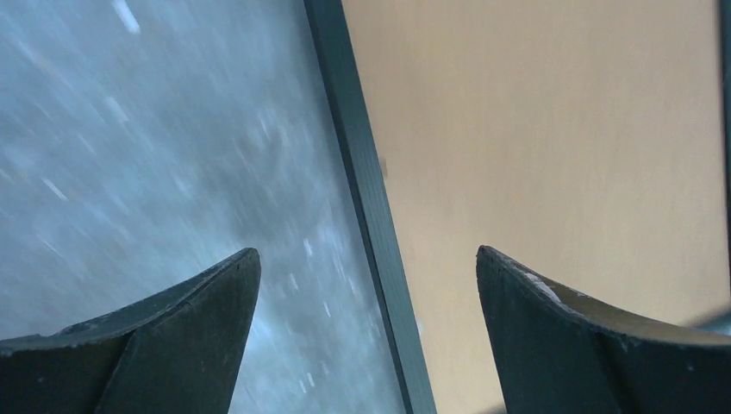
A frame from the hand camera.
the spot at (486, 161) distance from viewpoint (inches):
10.6
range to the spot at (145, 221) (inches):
9.3
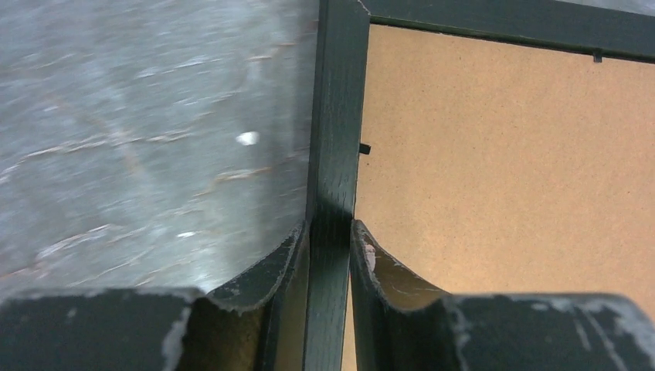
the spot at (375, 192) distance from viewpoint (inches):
6.3
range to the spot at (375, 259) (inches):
3.8
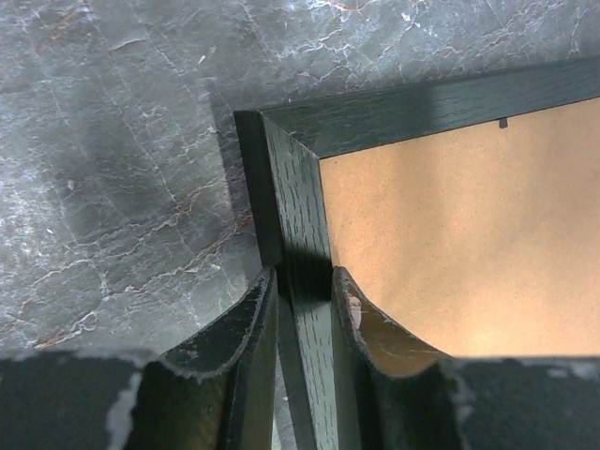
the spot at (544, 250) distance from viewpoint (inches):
8.4
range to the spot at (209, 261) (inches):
5.9
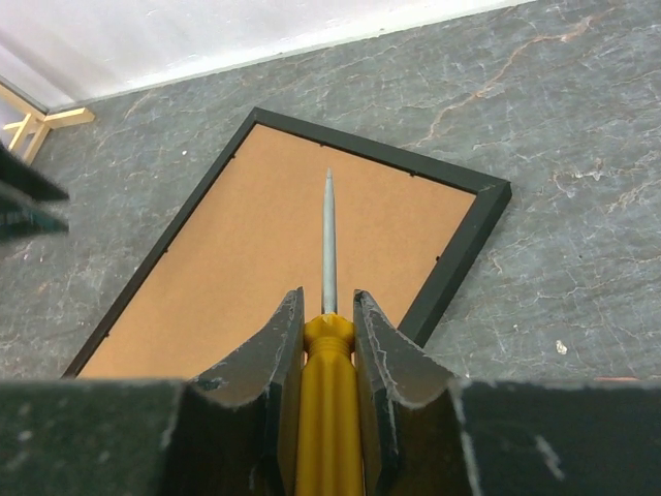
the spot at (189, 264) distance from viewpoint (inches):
20.0
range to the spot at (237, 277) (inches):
18.4
